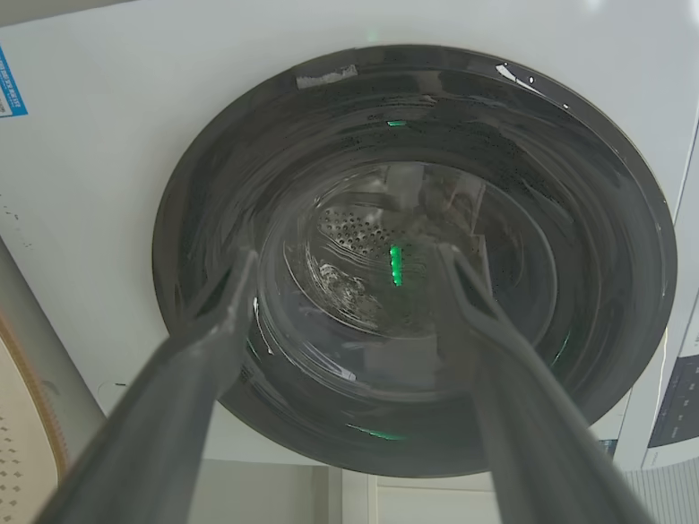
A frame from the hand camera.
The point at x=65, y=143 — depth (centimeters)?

about 43.4 cm

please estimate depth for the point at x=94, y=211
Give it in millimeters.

about 472 mm

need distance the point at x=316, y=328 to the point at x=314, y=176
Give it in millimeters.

about 216 mm

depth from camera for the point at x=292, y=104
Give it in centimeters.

about 34.5 cm

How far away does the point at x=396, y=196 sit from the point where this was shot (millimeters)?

about 438 mm

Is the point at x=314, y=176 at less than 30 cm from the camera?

no

